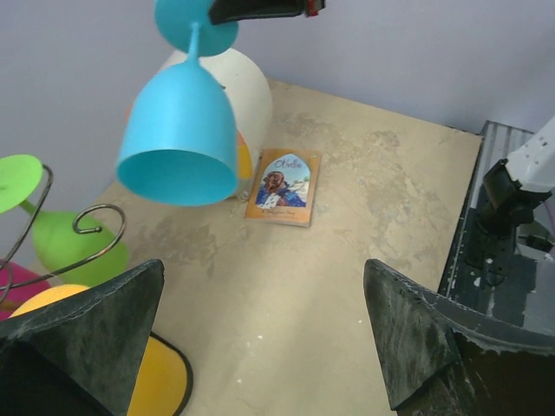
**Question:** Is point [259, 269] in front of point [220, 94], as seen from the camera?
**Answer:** no

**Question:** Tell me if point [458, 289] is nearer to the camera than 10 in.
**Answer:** no

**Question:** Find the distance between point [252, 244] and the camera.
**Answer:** 25.4 in

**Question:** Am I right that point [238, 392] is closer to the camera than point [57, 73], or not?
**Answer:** yes

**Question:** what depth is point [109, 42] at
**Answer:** 26.2 in

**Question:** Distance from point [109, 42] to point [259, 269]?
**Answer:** 21.3 in

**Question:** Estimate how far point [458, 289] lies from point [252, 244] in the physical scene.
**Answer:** 14.5 in

